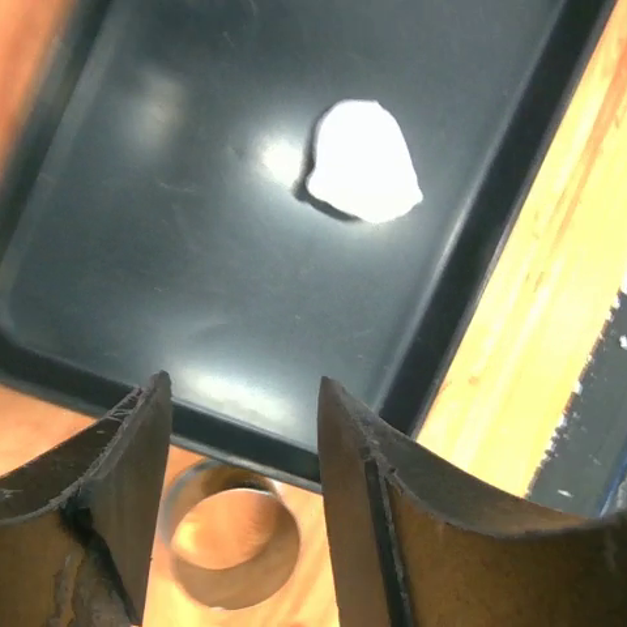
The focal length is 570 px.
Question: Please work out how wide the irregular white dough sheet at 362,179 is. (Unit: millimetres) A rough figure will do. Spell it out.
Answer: Fifty-four millimetres

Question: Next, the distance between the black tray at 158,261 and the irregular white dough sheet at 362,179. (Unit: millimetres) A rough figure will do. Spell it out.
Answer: One hundred nine millimetres

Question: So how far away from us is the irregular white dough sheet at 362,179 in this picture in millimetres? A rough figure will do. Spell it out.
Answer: Two hundred eighty-one millimetres

